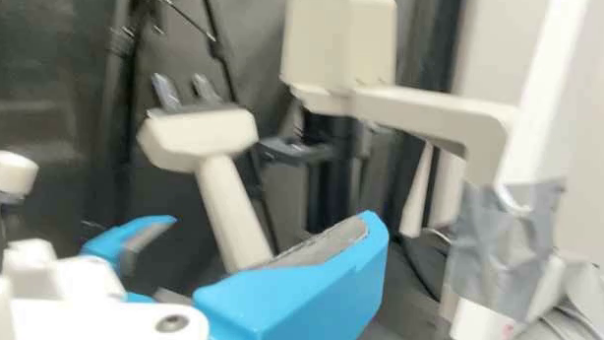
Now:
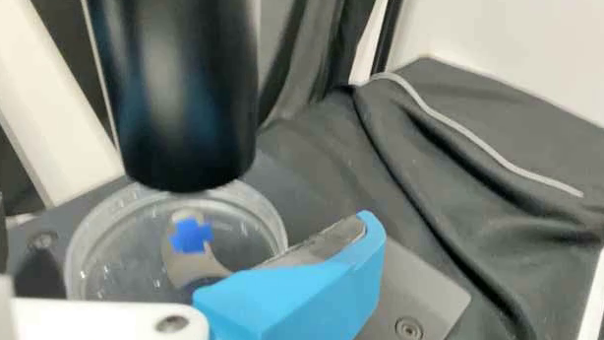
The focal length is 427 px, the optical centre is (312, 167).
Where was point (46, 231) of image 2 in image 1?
hidden
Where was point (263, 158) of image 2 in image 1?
hidden
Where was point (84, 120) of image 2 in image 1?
[256, 234]
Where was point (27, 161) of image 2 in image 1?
[229, 253]
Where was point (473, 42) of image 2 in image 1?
hidden
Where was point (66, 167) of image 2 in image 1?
[249, 256]
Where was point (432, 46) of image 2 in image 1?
hidden
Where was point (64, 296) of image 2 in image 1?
hidden
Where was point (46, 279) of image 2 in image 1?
hidden
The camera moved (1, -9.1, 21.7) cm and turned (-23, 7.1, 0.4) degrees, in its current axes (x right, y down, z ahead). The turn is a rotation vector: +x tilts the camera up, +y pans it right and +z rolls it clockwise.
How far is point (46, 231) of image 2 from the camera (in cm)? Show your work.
In image 1: hidden, so can't triangulate
Depth ~ 20.9 cm
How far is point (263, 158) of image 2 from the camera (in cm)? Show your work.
In image 1: hidden, so can't triangulate
Depth ~ 26.4 cm
